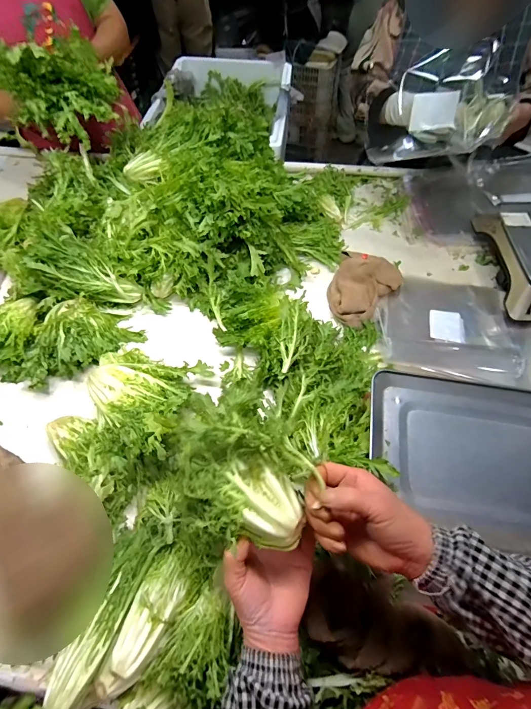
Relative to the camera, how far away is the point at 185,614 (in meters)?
0.43

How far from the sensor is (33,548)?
50.3cm

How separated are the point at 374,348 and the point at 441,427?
0.24 meters

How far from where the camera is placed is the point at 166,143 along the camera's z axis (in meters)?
0.81

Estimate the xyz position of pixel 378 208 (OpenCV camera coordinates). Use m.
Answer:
(0.306, -0.396, 0.918)

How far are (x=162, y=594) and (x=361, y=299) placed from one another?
610 mm

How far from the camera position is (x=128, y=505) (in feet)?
1.84

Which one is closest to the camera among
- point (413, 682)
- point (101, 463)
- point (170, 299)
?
point (413, 682)

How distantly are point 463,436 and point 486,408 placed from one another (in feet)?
0.20

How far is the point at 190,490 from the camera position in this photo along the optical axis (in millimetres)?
388

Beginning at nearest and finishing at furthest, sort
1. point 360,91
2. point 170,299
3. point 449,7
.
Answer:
point 170,299, point 360,91, point 449,7

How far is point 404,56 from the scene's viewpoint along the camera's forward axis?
0.82m

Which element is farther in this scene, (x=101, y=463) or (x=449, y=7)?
(x=449, y=7)

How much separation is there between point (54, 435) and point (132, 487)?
6.75 inches

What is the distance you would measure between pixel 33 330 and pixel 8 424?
7.50 inches

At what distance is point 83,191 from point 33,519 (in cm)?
64.1

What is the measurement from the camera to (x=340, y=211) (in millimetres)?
901

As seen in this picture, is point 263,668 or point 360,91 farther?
point 360,91

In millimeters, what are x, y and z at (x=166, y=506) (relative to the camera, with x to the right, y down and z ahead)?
(-153, 237, 527)

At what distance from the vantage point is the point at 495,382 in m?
0.65

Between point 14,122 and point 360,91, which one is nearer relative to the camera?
point 14,122

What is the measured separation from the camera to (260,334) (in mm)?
634

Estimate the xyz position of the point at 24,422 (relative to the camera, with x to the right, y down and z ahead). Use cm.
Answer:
(-45.9, 12.9, 64.4)
